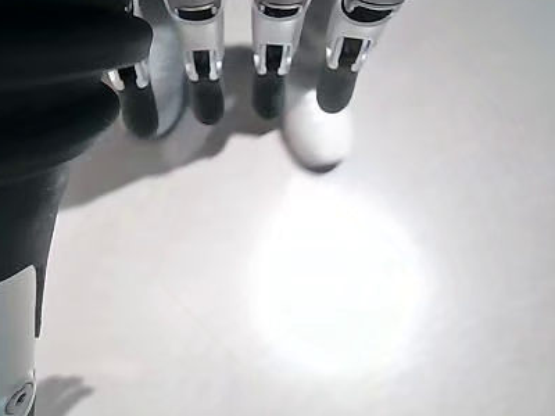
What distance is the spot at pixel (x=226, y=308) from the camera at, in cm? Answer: about 60.3 cm
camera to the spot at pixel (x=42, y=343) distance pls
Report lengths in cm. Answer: about 57.0 cm
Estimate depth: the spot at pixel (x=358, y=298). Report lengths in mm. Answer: about 613 mm
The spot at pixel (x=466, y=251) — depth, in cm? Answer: about 63.8 cm
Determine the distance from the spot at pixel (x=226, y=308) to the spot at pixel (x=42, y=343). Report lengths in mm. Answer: about 254 mm
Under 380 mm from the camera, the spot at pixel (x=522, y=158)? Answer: no
